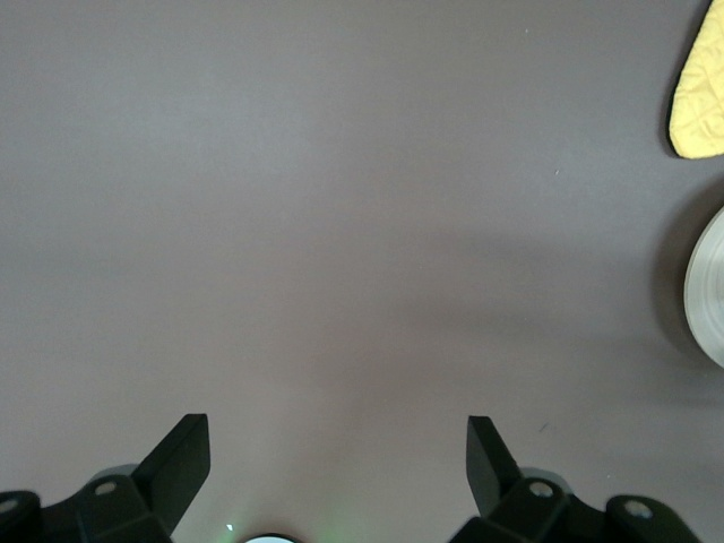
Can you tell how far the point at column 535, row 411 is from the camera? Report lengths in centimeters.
Somewhere near 65.8 cm.

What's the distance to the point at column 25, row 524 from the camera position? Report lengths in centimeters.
9.5 cm from the camera.

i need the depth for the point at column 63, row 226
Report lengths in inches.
Close to 23.5 in.

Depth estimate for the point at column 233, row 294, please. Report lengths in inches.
I'd estimate 24.3 in.

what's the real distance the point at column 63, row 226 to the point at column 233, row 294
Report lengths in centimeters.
About 24.8 cm, straight-line.

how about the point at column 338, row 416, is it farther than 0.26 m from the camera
yes

